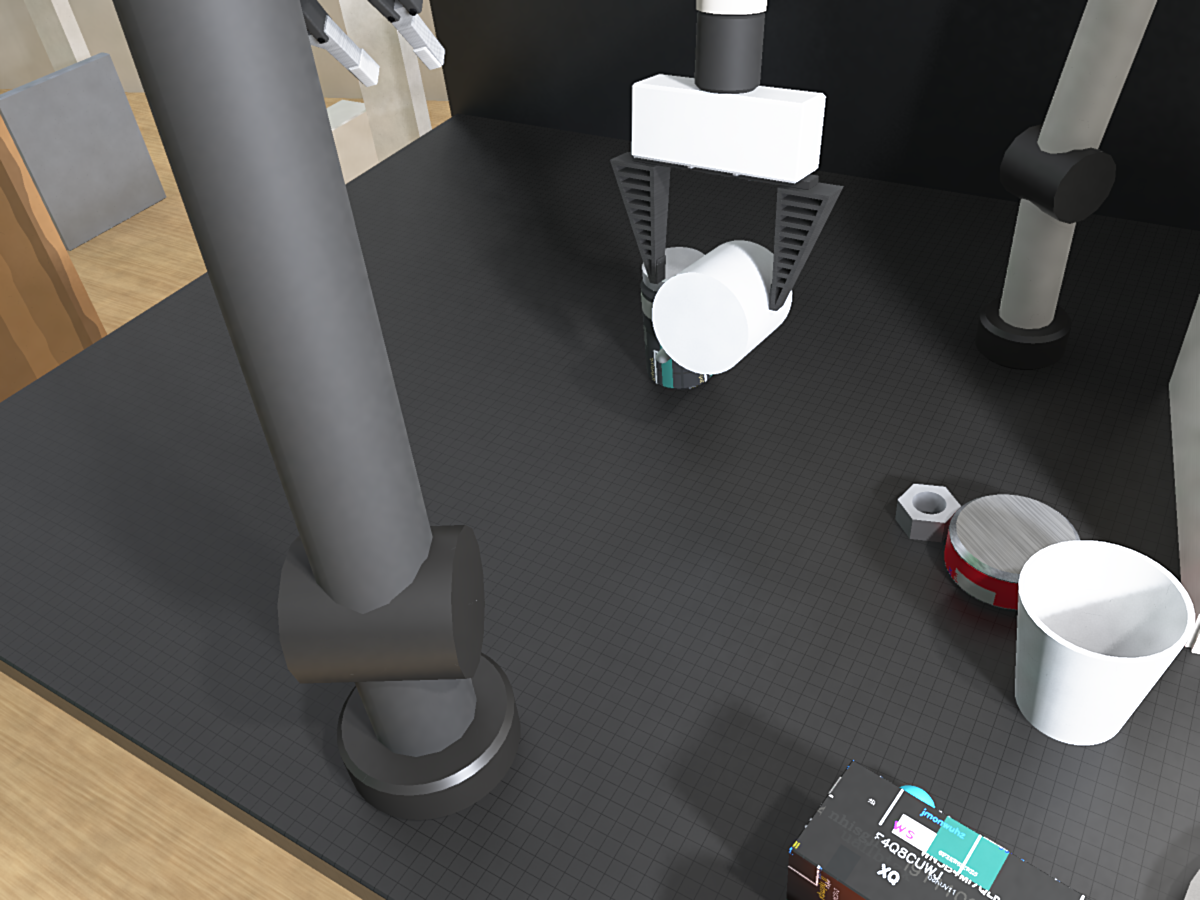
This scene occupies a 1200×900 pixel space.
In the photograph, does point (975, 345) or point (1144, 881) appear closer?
point (1144, 881)

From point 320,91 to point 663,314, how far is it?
1.207 ft

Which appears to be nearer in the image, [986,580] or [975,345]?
[986,580]

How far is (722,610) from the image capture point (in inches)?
27.76

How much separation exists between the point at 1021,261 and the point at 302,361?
2.094 feet

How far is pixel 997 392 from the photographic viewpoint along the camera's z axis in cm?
86.0

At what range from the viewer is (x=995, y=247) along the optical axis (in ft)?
3.410

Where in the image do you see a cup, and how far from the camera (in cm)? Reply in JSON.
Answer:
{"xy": [1098, 619], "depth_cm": 61.8}

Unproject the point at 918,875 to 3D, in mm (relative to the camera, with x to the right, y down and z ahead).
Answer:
(151, 202, 478)

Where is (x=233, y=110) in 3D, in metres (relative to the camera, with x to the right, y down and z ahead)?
(-0.133, -0.123, 0.366)

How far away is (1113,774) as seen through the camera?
23.03 inches

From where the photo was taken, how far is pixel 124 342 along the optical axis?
1.053 m

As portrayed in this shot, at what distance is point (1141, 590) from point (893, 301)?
17.86 inches

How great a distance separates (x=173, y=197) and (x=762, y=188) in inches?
105.22

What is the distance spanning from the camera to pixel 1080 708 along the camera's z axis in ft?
1.876

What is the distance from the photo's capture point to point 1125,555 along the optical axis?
0.588 meters

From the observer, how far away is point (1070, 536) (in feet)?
2.236

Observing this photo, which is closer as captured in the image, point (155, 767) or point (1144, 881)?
point (1144, 881)

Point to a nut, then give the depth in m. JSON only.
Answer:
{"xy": [928, 503], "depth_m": 0.755}
